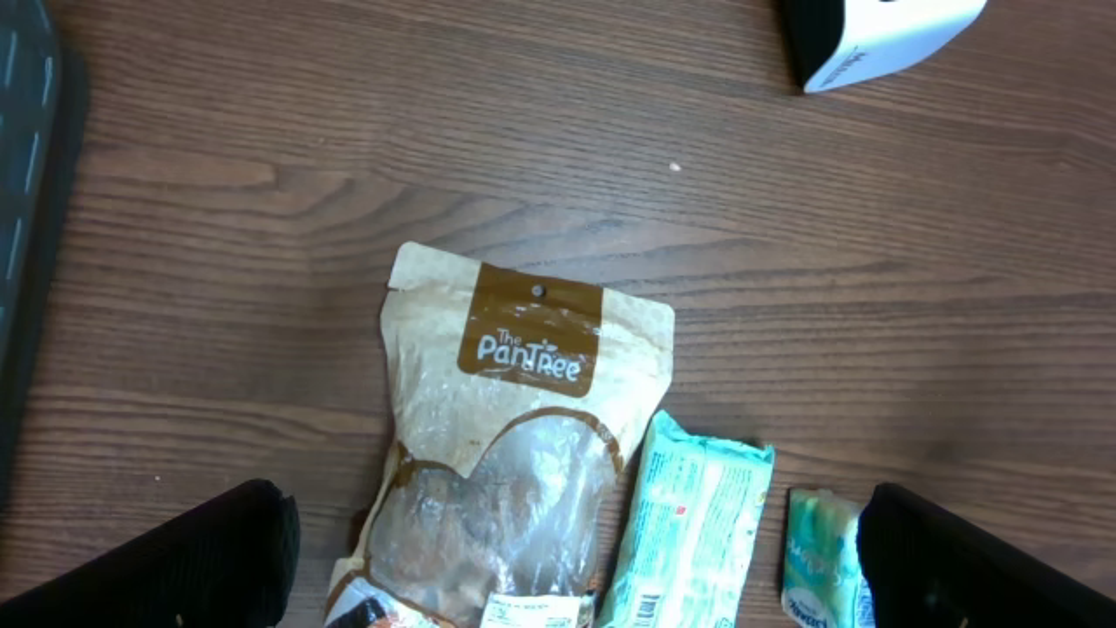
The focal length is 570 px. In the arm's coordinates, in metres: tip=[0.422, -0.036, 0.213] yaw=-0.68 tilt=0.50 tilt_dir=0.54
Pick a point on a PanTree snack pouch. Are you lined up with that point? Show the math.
PanTree snack pouch: pixel (532, 356)
Where the gripper would land: (487, 387)
Offset right in the picture ≈ 0.023 m
Offset up in the picture ≈ 0.015 m
Picture right, in the arm's axes = (cos(yaw), sin(yaw)) = (cos(-0.68), sin(-0.68)) = (0.778, -0.629)
Picture up, in the arm's axes = (-sin(yaw), cos(yaw)) = (0.629, 0.778)
Move = offset right * picture right + offset up * picture up = 0.023 * (0.778, -0.629) + 0.015 * (0.629, 0.778) = (0.027, -0.003) m
Goal = tip + move = (0.422, -0.036) + (0.027, -0.003) = (0.449, -0.039) m
Length of the move = sqrt(0.027^2 + (-0.003)^2) = 0.027 m
Lined up (within 0.02 m)? 0.027 >= 0.02, so no
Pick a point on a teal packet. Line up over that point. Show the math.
Teal packet: pixel (703, 482)
Where the gripper would land: (487, 387)
Offset right in the picture ≈ 0.116 m
Offset up in the picture ≈ -0.053 m
Picture right, in the arm's axes = (cos(yaw), sin(yaw)) = (cos(-0.68), sin(-0.68)) = (0.778, -0.629)
Picture up, in the arm's axes = (-sin(yaw), cos(yaw)) = (0.629, 0.778)
Move = offset right * picture right + offset up * picture up = 0.116 * (0.778, -0.629) + (-0.053) * (0.629, 0.778) = (0.057, -0.114) m
Goal = tip + move = (0.422, -0.036) + (0.057, -0.114) = (0.479, -0.150) m
Length of the move = sqrt(0.057^2 + (-0.114)^2) = 0.127 m
Lined up before moving (within 0.02 m)? 0.127 >= 0.02, so no
